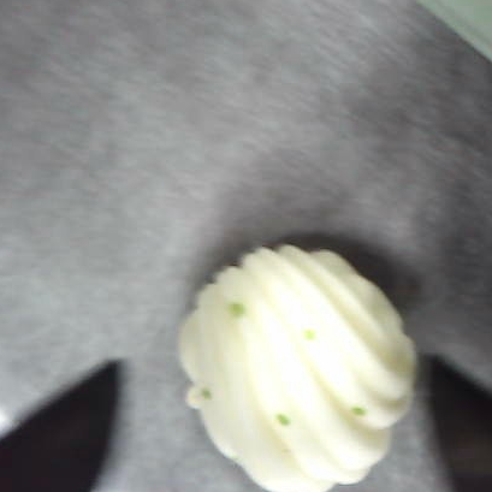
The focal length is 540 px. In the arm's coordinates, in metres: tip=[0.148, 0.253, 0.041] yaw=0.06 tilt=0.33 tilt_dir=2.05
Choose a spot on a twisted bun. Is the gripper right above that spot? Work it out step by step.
Twisted bun: pixel (296, 367)
Spot straight below the gripper: (276, 375)
Error right in the picture ≈ 0.005 m
Error up in the picture ≈ 0.005 m
Picture right, in the arm's axes = (cos(yaw), sin(yaw)) = (cos(0.06), sin(0.06)) = (0.998, 0.060)
Picture up, in the arm's axes = (-sin(yaw), cos(yaw)) = (-0.060, 0.998)
Move = error right × picture right + error up × picture up = 0.005 × (0.998, 0.060) + 0.005 × (-0.060, 0.998) = (0.005, 0.005) m
Goal = tip + move = (0.148, 0.253) + (0.005, 0.005) = (0.153, 0.258) m
Distance to move = √(0.005² + 0.005²) = 0.007 m
Lined up (within 0.02 m)? 0.007 < 0.02, so yes
